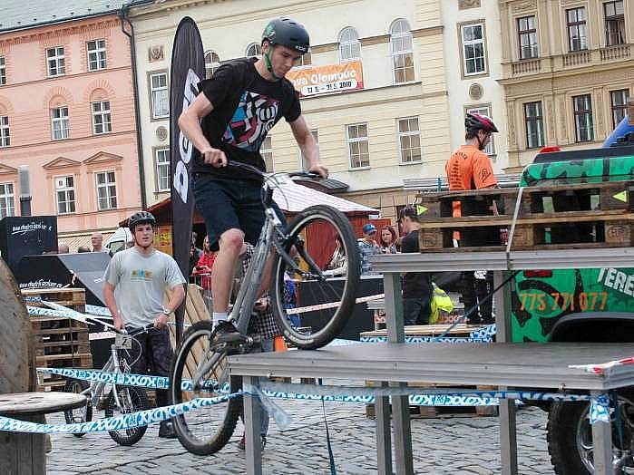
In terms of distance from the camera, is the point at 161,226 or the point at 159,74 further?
the point at 159,74

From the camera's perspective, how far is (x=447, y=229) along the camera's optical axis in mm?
5961

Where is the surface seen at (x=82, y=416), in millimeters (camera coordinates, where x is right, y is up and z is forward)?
(-2154, -1643, 10906)

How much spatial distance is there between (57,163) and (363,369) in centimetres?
5514

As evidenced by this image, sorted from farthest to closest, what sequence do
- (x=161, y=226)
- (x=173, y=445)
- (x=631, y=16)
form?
(x=631, y=16) → (x=161, y=226) → (x=173, y=445)

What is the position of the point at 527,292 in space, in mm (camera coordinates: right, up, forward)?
(1202, -313, 6793)

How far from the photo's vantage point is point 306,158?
7277 mm

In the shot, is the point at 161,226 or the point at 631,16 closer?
the point at 161,226

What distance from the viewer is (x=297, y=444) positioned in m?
9.18

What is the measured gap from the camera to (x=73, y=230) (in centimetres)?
5709

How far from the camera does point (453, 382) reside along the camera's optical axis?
15.3ft

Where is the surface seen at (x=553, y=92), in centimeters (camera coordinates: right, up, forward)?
(925, 569, 4647)

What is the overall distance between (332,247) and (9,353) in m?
2.12

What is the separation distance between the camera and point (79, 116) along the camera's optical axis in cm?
5819

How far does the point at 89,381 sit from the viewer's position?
11.2 m

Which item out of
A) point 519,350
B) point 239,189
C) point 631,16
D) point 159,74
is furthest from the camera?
point 159,74

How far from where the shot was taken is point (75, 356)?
13414mm

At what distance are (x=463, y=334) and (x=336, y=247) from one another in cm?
463

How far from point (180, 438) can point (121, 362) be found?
2894 mm

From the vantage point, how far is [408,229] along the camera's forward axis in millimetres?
13312

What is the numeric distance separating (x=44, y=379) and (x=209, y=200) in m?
7.29

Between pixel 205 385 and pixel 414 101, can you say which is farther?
pixel 414 101

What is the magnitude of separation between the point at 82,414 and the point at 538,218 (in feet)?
21.2
